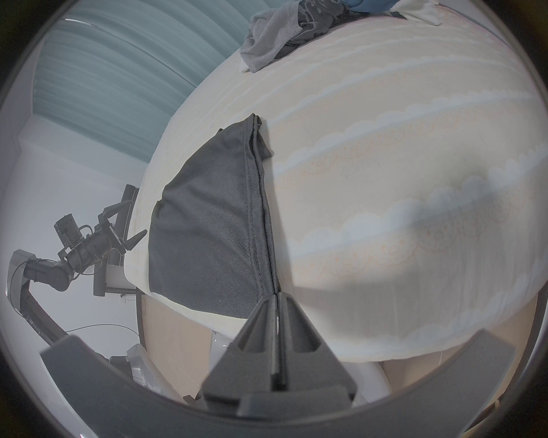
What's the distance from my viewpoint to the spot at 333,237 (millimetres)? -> 94 millimetres
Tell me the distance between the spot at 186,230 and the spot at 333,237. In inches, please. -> 7.0 inches
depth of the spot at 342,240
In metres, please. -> 0.091 metres
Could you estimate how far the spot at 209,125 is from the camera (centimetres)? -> 28.3 centimetres
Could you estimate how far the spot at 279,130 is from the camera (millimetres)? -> 150 millimetres
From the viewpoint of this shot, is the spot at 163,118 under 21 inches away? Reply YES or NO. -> NO
